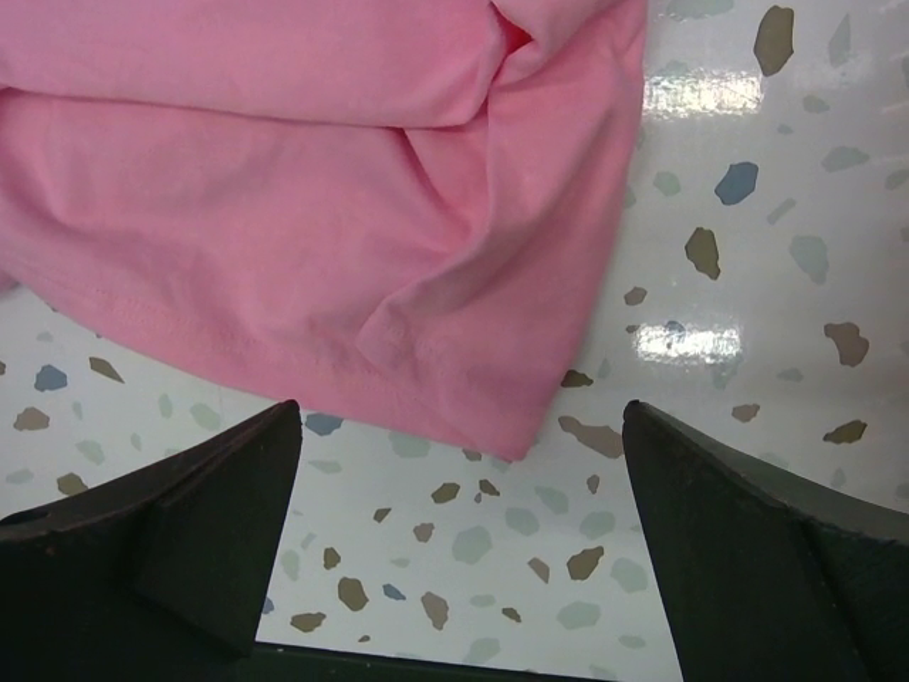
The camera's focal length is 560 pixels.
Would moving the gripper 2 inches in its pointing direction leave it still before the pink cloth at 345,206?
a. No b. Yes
b. Yes
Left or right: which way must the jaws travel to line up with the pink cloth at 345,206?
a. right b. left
b. left
